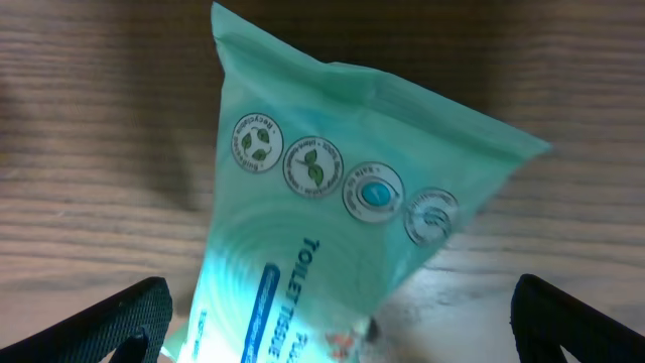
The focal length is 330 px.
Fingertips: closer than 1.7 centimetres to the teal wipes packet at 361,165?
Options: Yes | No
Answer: No
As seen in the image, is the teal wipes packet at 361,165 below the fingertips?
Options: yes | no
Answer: no
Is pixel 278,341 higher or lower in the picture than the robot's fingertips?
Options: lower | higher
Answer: lower
